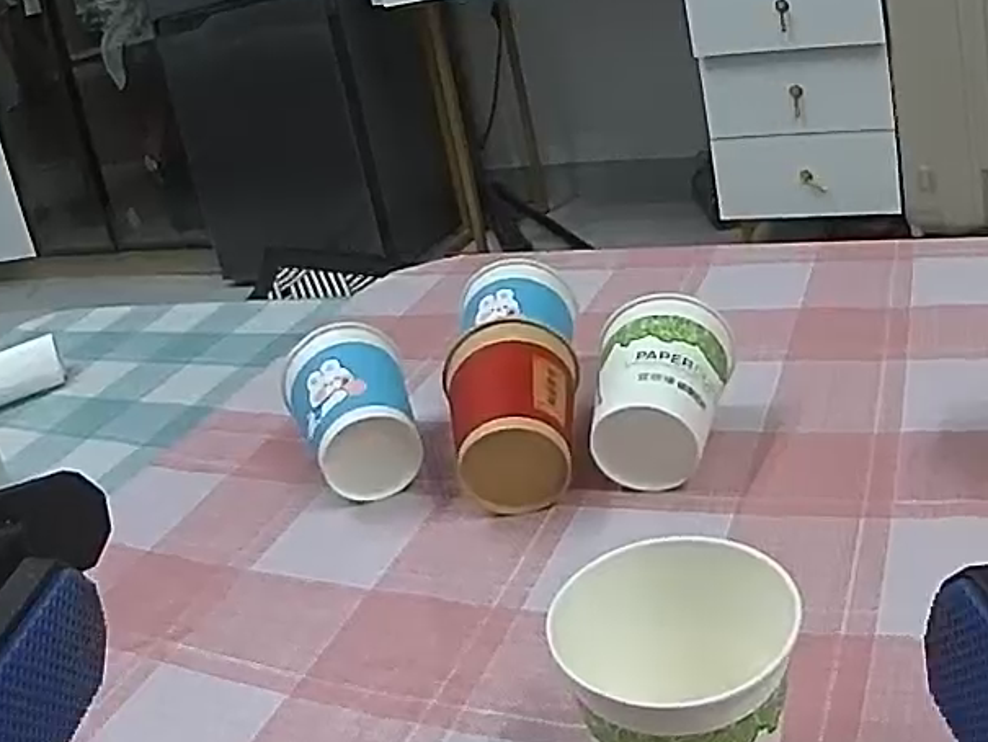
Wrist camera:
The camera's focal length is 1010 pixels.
If the white-green cup at 662,396 were nudged slightly to the left from the camera's view, would the white-green cup at 662,396 and the blue rabbit cup at 351,404 end up further apart or closer together?

Closer together

An arrow drawn on the photo from the red cup at 511,412 to the blue rabbit cup at 351,404 points which way horizontally, right or left?

Left

Along the camera's left-right direction, which way would the red cup at 511,412 have to move to get farther from the white-green cup at 662,396: left or right?

Left

